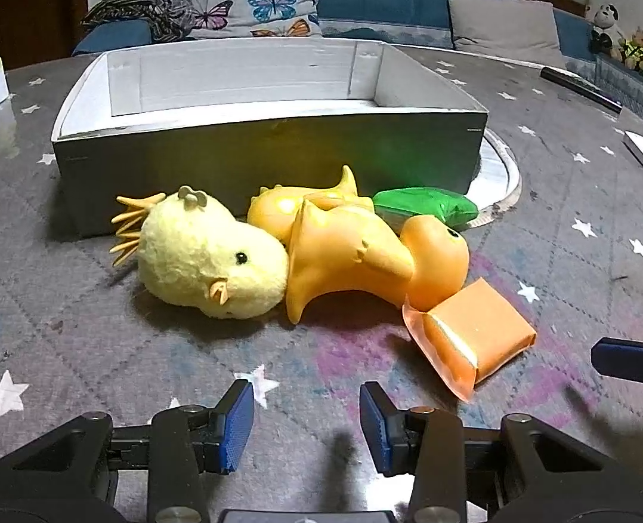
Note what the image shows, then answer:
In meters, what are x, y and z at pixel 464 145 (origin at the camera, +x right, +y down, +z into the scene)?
(0.099, -0.081, 0.289)

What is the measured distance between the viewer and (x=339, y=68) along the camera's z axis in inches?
16.32

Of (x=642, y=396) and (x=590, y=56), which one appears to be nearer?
(x=642, y=396)

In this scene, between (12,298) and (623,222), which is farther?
(623,222)

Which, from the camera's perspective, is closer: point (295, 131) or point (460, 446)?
point (460, 446)

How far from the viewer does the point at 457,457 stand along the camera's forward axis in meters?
0.080

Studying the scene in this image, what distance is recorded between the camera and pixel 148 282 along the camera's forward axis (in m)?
0.200

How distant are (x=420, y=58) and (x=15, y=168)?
57.2 cm

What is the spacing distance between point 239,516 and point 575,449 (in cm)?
6.7

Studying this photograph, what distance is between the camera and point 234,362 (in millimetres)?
201

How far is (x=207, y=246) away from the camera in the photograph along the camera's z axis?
0.628ft

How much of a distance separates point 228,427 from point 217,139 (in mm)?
172

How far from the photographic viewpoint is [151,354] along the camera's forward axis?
19.9cm

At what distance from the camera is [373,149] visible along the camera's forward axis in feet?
0.884

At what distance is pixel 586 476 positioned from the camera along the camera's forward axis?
6.3 centimetres

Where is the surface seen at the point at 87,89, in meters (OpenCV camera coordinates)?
(-0.172, -0.130, 0.279)

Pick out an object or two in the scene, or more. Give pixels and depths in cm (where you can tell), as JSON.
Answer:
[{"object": "orange packet", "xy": [475, 336], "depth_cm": 19.7}, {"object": "yellow plush chick", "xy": [210, 264], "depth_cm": 19.1}, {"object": "orange rubber duck", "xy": [353, 252], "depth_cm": 19.8}, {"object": "grey open box", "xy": [269, 145], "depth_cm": 24.7}, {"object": "green packet", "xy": [424, 208]}]

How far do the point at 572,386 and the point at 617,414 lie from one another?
0.108ft
